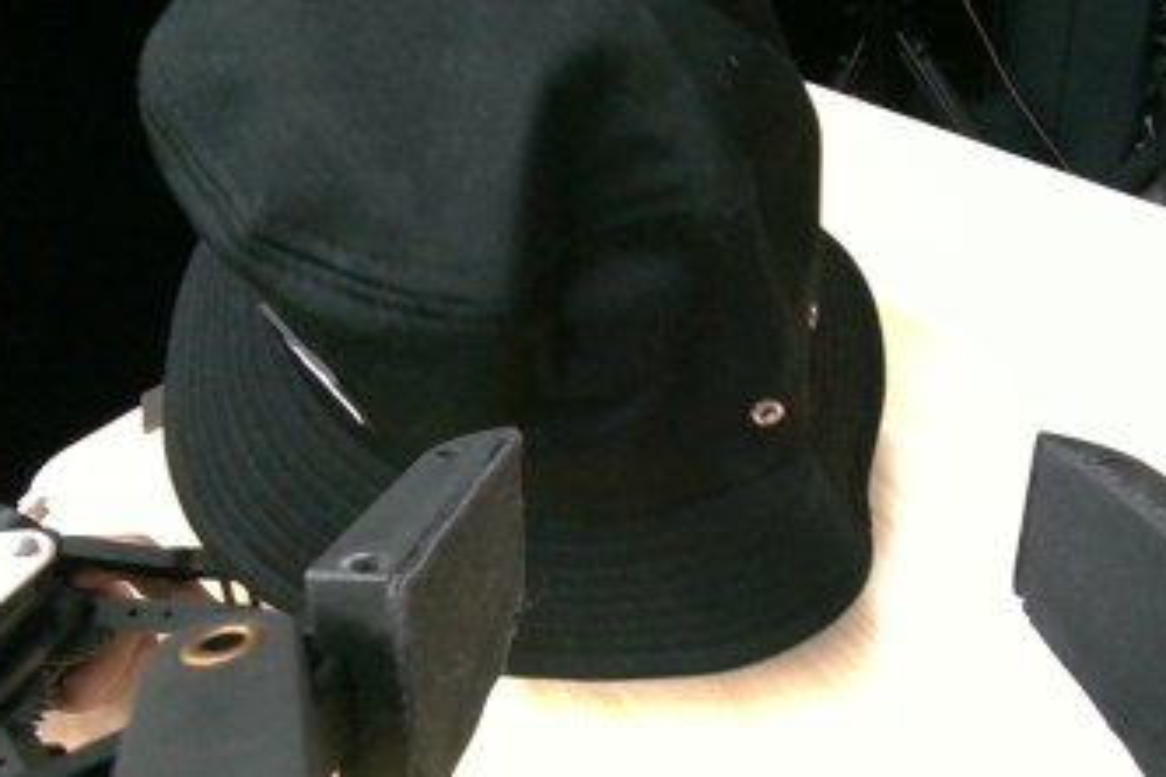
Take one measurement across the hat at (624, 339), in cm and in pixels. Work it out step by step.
True span ≈ 26.1 cm
Edges: (173, 339), (880, 339)
Span in pixels = 880 - 173 = 707 px
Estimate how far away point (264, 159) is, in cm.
15.7
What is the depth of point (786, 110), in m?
0.189
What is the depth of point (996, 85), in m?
1.361
